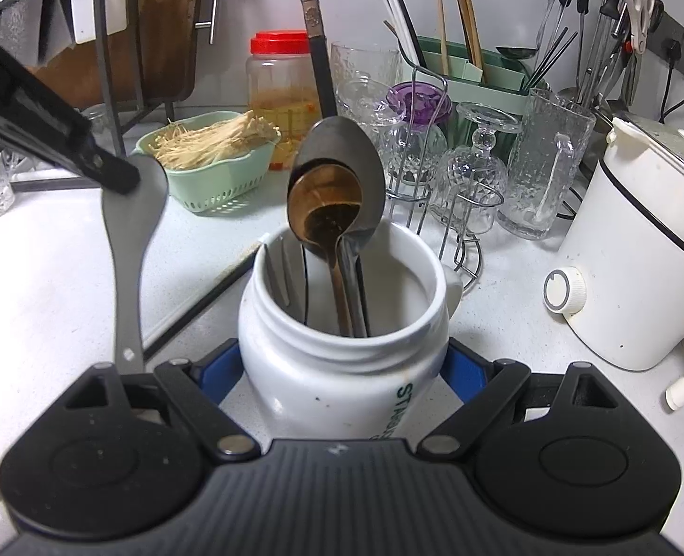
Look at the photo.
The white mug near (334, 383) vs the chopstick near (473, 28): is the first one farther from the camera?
No

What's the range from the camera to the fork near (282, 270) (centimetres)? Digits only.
11.2

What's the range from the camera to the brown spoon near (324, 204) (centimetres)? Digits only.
10.0

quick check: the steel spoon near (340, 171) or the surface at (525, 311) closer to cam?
steel spoon near (340, 171)

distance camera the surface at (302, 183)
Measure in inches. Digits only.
3.8

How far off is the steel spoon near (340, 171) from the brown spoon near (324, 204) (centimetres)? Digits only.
1.1

